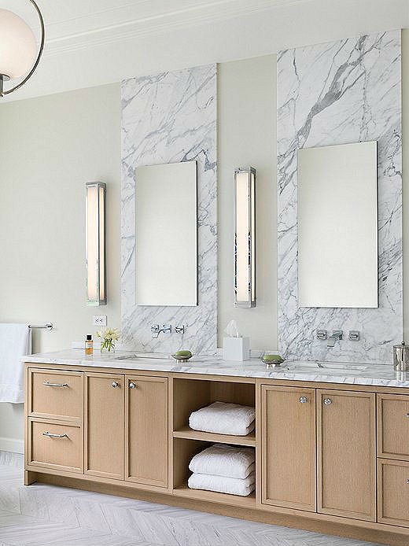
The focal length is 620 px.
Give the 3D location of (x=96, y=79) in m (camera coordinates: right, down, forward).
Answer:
(-0.74, -1.31, 4.25)

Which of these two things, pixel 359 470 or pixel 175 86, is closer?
pixel 359 470

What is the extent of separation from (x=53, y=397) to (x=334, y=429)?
1.73 metres

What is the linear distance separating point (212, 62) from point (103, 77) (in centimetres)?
79

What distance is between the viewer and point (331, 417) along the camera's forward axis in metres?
3.03

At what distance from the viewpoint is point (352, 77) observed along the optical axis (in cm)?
355

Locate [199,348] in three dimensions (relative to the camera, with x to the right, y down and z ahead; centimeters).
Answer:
(-3, 47, 393)

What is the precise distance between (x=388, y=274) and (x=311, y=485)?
3.92 feet

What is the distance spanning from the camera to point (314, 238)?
11.9 ft

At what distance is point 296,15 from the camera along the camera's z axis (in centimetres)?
333

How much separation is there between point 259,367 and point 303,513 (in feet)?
2.47

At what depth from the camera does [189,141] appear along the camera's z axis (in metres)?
4.00

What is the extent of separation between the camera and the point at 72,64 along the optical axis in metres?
4.04

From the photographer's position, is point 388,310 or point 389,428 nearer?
point 389,428

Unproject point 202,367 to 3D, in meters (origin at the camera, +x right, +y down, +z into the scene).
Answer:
(-0.01, 0.51, 3.36)

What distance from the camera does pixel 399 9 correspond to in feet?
10.6

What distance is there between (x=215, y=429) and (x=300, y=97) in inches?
77.4

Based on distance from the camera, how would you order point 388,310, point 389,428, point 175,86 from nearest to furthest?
point 389,428 < point 388,310 < point 175,86

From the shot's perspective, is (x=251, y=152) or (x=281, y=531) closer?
(x=281, y=531)

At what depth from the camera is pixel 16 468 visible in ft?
13.9

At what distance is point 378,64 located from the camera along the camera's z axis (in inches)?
137

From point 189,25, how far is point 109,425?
2.31 meters

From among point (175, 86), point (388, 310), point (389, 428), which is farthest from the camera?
point (175, 86)
